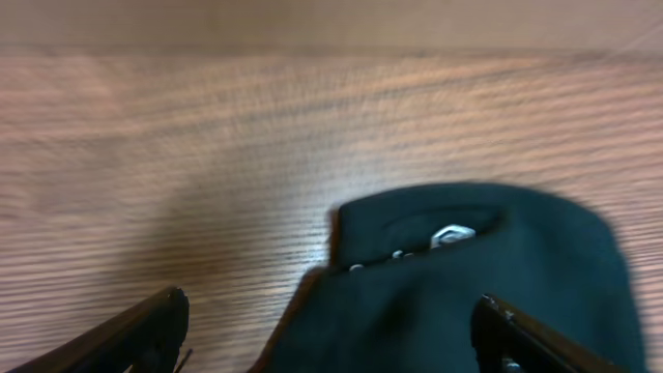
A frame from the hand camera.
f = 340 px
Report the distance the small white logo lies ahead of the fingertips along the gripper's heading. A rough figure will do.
Around 0.07 m.

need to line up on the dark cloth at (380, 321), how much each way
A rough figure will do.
Right 0.02 m and down 0.05 m.

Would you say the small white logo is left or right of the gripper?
Right.

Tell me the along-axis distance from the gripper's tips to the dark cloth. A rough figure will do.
Around 0.04 m.

